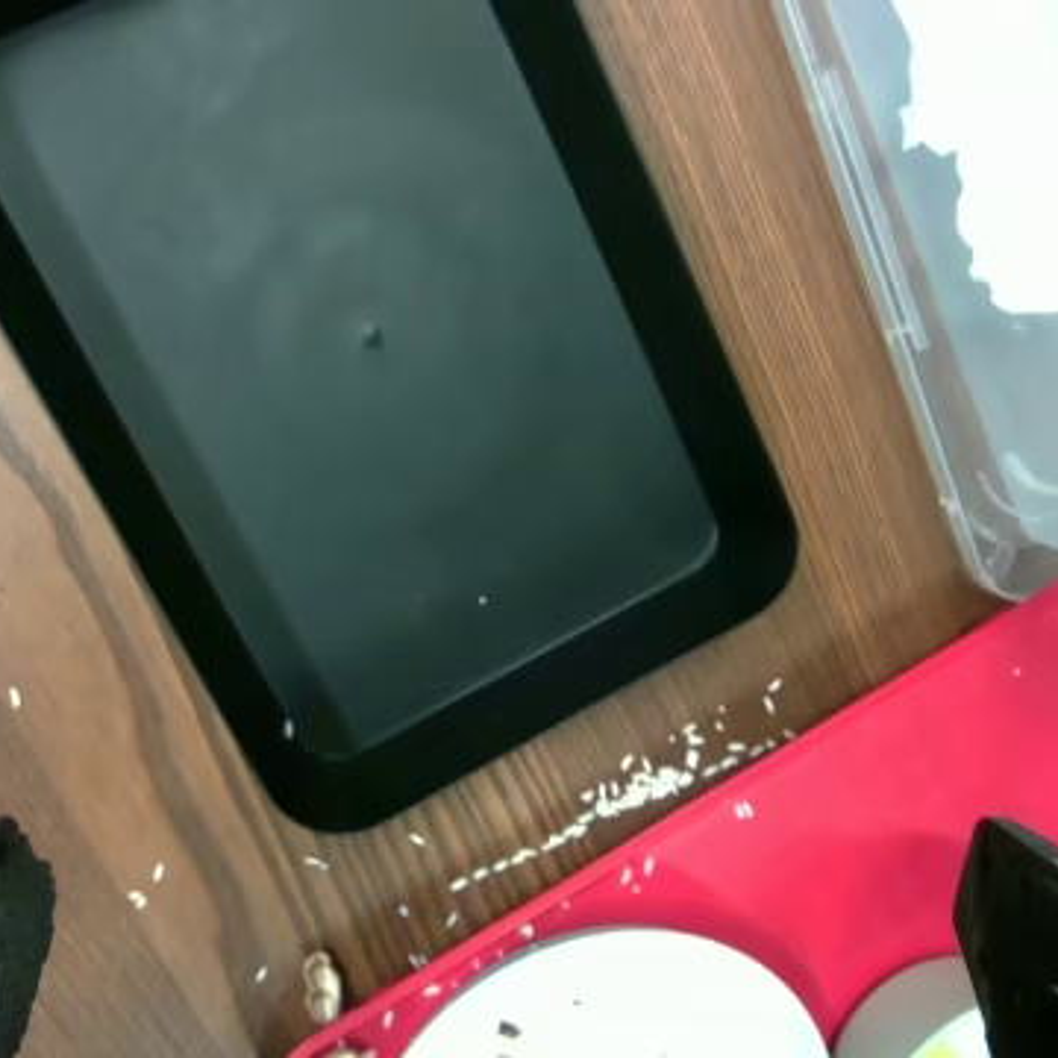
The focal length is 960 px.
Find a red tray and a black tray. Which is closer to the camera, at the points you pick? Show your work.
Red tray: at (1047, 730), depth: about 38.7 cm
Black tray: at (304, 216), depth: about 30.5 cm
Compare the depths: 30.5 < 38.7
Closer: black tray
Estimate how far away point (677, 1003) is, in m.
0.358
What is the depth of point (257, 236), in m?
0.303
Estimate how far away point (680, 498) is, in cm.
34.2
